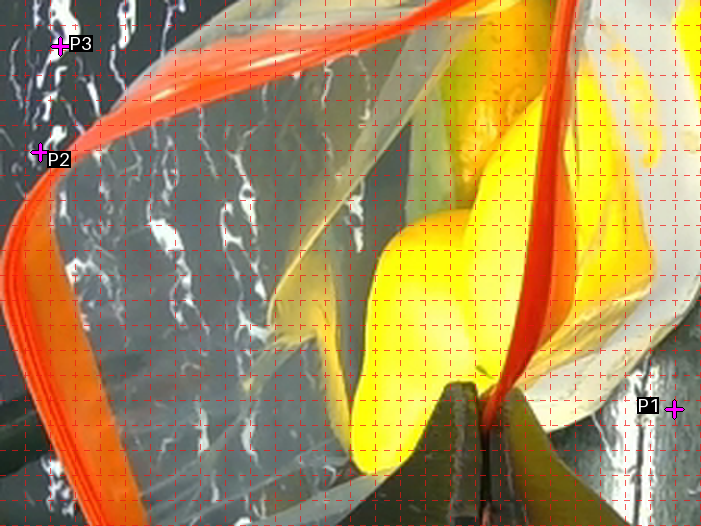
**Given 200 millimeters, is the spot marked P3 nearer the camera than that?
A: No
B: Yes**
A

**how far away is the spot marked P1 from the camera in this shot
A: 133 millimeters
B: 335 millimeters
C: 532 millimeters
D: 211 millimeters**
B

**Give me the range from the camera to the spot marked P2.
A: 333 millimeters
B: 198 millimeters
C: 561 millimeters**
C

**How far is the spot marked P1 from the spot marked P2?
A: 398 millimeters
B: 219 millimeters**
A

